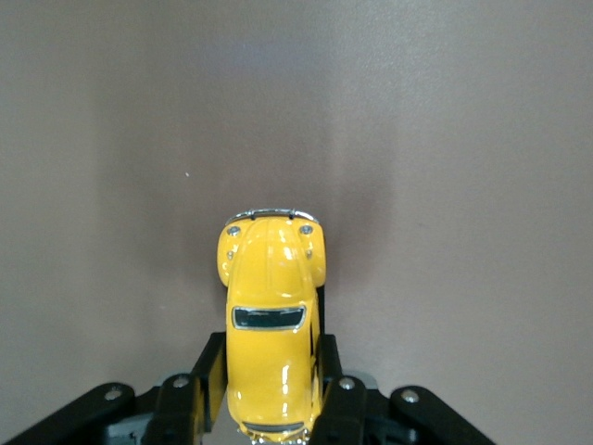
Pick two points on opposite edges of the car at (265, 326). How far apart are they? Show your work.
Real size ≈ 3.9 cm
Endpoints: (226, 326), (319, 326)
Size in pixels = 319 - 226 = 93 px
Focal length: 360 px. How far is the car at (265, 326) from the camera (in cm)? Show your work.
Distance from the camera = focal length × real size / size in pixels = 360 × 3.9 / 93 = 15.1 cm
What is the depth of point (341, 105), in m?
0.163
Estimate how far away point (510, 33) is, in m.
0.155
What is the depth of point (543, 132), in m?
0.161
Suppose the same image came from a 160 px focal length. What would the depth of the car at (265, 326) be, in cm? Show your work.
Distance from the camera = focal length × real size / size in pixels = 160 × 3.9 / 93 = 6.7 cm
